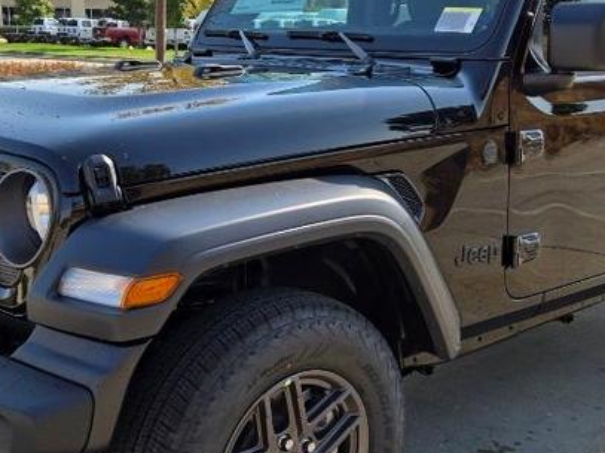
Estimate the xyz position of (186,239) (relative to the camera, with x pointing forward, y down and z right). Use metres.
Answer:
(2.10, 0.03, -0.26)

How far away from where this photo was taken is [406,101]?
2750 mm

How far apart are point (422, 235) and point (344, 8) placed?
1.16 m

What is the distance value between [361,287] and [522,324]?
28.9 inches

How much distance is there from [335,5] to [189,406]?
193 cm

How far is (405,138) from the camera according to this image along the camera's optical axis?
272 centimetres

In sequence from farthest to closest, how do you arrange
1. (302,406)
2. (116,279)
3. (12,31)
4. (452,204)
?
(12,31) > (452,204) > (302,406) > (116,279)

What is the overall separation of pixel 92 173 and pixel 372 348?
34.3 inches

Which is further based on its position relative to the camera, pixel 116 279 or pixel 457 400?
pixel 457 400

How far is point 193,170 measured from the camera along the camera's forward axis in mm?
2318

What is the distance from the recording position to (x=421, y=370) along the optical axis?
10.3 ft

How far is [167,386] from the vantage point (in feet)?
7.13

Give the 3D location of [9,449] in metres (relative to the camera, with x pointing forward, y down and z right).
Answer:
(2.04, 0.49, -0.64)

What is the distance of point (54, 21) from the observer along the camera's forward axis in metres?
53.6

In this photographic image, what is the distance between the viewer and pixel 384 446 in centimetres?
261

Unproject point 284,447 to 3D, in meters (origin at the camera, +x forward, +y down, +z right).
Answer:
(2.42, 0.58, -0.05)

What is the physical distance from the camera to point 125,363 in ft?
6.84

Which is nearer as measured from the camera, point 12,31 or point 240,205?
point 240,205

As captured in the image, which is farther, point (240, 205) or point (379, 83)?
point (379, 83)

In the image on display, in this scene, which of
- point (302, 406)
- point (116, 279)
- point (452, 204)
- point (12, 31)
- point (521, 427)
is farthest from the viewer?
point (12, 31)

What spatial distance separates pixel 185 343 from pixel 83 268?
0.31 metres

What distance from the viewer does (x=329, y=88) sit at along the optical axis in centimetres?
274

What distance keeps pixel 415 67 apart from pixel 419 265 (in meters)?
0.79
